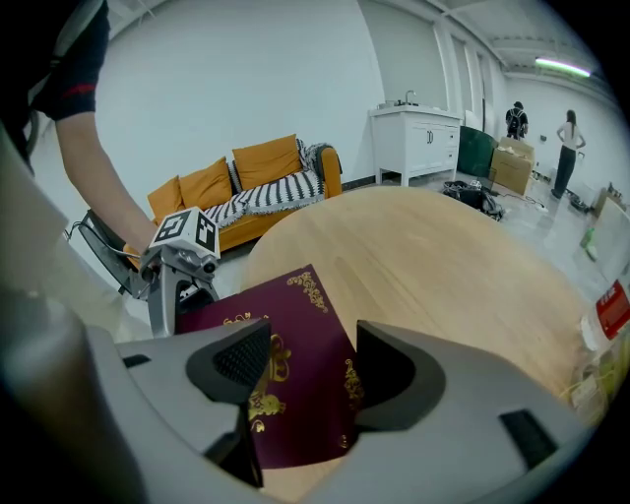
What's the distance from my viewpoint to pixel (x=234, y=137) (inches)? 40.3 in
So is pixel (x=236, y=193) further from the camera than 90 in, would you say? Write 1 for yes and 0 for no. 0
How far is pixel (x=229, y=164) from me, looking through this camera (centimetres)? 110.4 cm
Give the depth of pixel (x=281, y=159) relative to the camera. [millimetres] 1049 mm
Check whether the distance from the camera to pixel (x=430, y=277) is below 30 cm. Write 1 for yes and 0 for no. 1
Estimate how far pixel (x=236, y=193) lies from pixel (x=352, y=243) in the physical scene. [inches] 51.7 in
